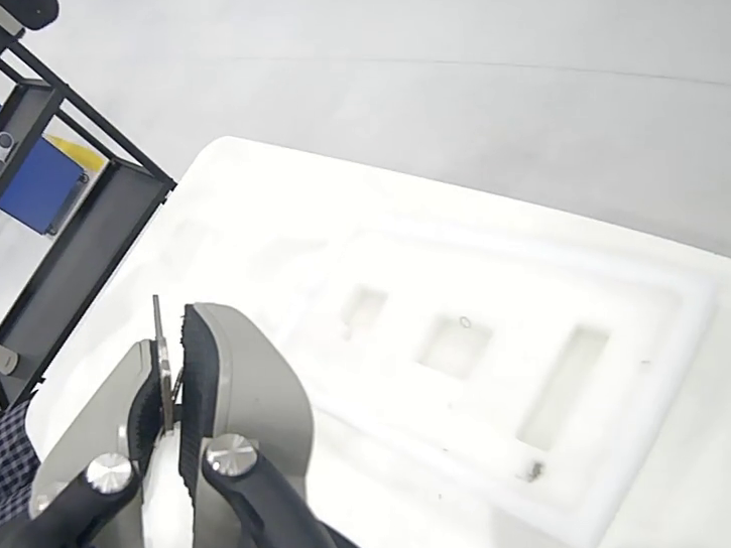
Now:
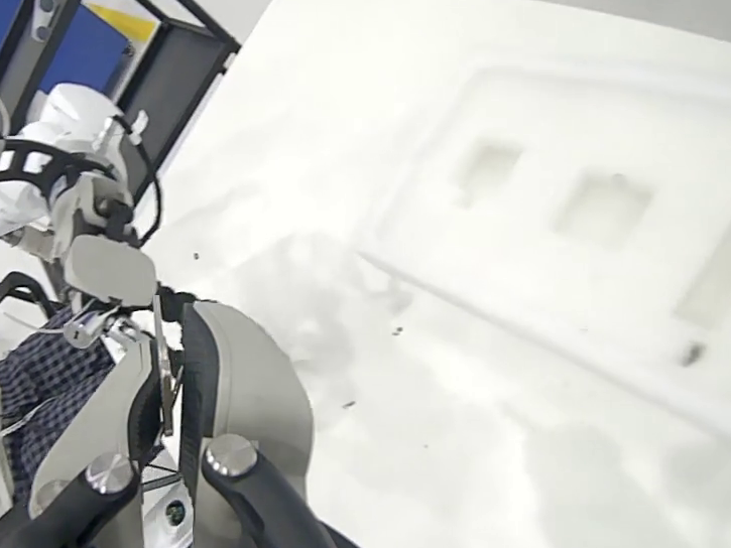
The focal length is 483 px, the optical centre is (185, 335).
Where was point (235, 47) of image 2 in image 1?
[172, 186]
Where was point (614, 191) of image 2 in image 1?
[463, 331]
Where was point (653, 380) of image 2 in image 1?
[503, 494]
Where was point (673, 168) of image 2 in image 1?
[506, 313]
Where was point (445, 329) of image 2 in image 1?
[338, 447]
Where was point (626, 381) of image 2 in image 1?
[482, 495]
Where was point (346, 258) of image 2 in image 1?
hidden
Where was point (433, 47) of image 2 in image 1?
[323, 206]
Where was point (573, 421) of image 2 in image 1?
[447, 532]
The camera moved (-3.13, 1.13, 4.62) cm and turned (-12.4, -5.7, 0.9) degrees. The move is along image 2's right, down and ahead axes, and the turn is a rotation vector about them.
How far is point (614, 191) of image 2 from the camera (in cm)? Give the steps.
In image 1: (463, 331)
Lens distortion: too large to triangulate
Estimated depth ≈ 32.6 cm
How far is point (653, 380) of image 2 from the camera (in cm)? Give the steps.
In image 1: (503, 494)
Lens distortion: too large to triangulate
Estimated depth ≈ 28.5 cm
